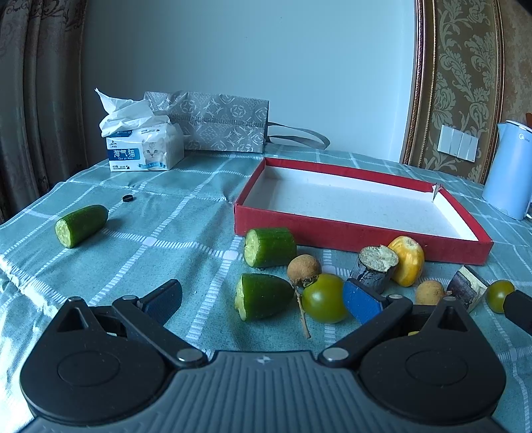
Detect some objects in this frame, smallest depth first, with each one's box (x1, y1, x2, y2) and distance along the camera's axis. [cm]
1. green cucumber piece: [234, 273, 294, 321]; 15.5 cm
2. green tomato: [301, 274, 348, 323]; 15.6 cm
3. green cucumber piece: [244, 227, 297, 268]; 20.0 cm
4. green cucumber piece: [55, 205, 108, 248]; 20.6 cm
5. red white box lid: [234, 158, 493, 264]; 32.9 cm
6. white tissue pack: [96, 89, 184, 171]; 38.5 cm
7. gray patterned bag: [144, 91, 330, 153]; 50.1 cm

